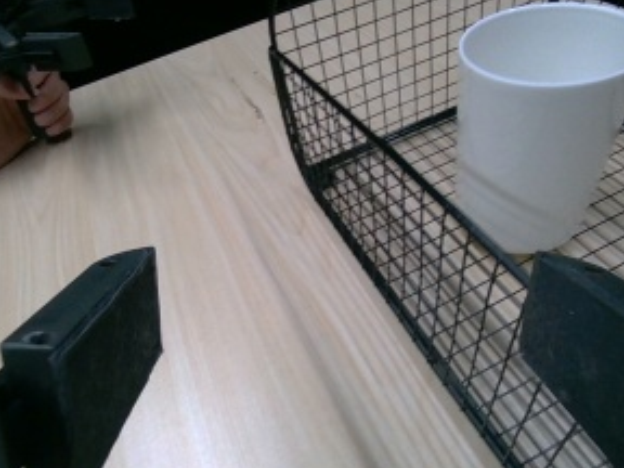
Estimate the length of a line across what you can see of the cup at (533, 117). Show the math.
True span ≈ 6.7 cm
Opposite edges: (459, 87), (610, 148)
Span in pixels = √((610 − 459)² + (148 − 87)²) = 163 px
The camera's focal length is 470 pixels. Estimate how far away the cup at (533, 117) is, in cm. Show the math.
Distance = focal length × true span ÷ span in pixels = 470 × 6.7 ÷ 163 = 19.3 cm
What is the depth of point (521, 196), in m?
0.21
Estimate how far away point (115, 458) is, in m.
0.22
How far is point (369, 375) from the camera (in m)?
0.23
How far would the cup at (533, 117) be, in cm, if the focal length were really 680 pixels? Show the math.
Distance = focal length × true span ÷ span in pixels = 680 × 6.7 ÷ 163 = 28.0 cm
